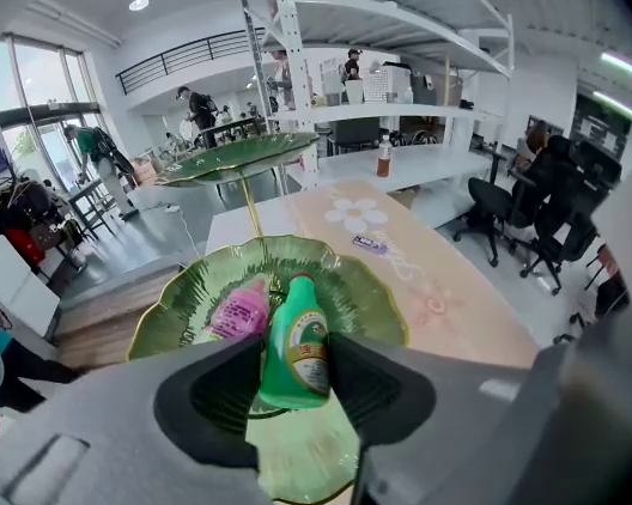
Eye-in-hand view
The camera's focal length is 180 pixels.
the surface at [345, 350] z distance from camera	94mm
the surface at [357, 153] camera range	1252mm
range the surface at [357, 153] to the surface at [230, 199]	1432mm
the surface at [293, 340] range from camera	103mm
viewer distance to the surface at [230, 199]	1863mm
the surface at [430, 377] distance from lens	54mm
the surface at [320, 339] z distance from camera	108mm
